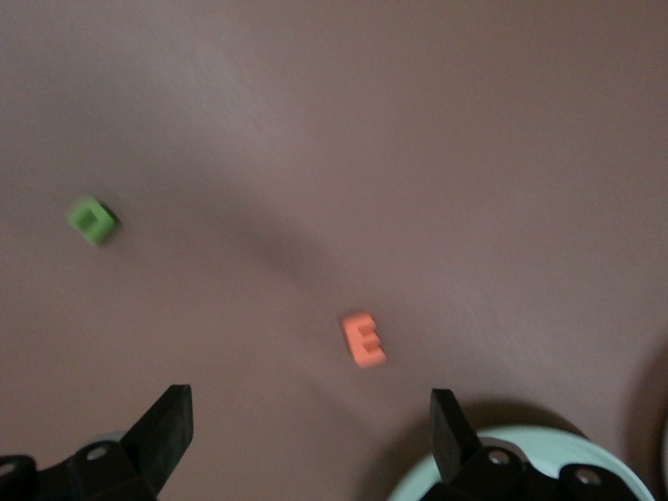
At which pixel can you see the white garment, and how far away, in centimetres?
I can't see the white garment here.

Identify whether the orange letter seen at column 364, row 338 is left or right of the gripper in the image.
right

